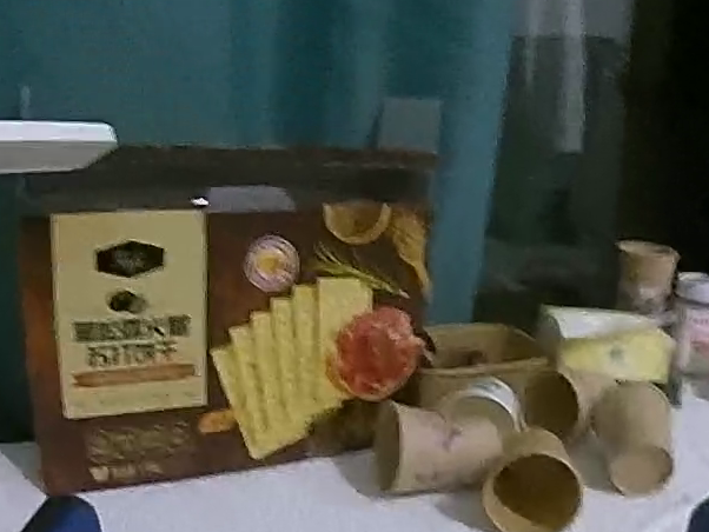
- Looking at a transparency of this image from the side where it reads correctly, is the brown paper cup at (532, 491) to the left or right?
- right
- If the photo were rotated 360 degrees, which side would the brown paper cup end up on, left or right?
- right
